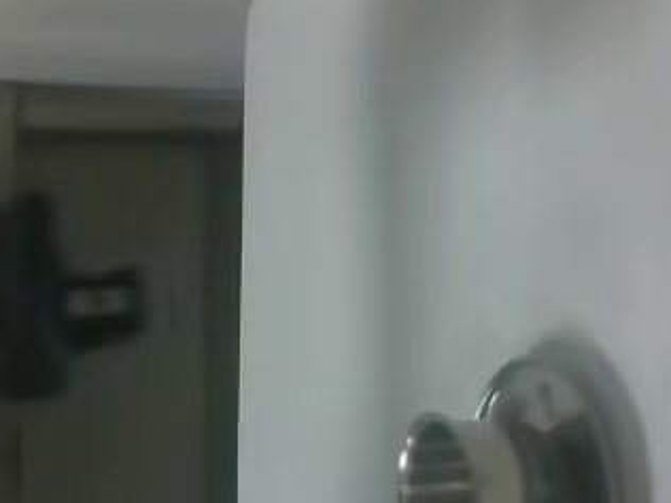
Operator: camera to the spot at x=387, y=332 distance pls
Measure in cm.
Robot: Estimated at 53.0 cm.
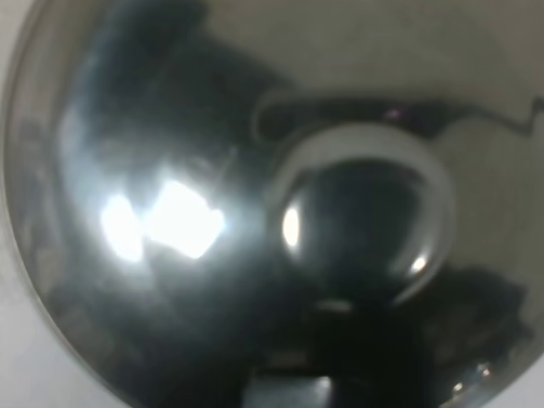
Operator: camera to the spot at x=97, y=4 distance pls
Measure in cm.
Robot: Estimated at 15.6 cm.
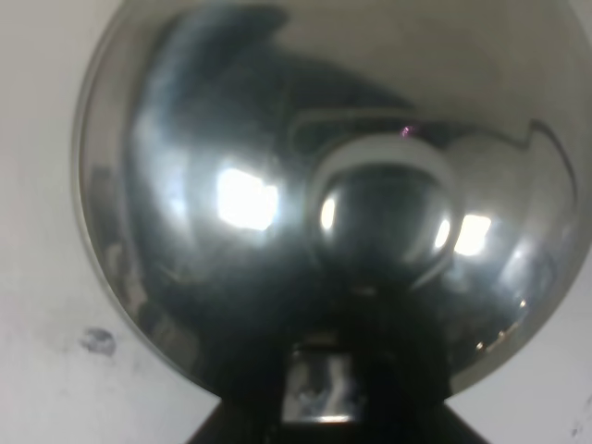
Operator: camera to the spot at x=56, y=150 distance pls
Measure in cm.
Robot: Estimated at 19.9 cm.
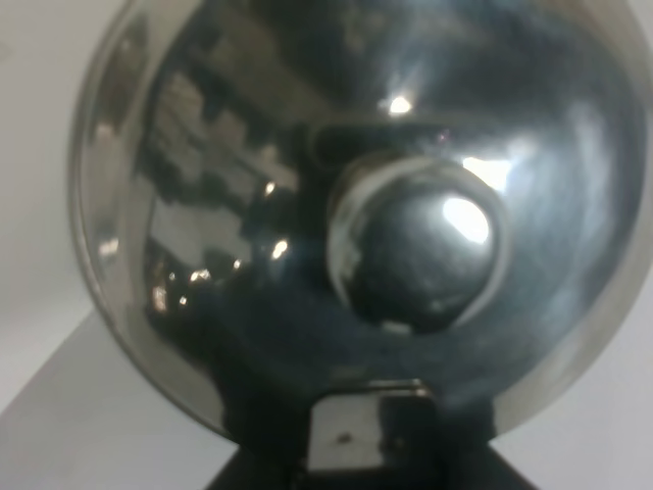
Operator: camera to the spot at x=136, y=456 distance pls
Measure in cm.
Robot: Estimated at 30.8 cm.
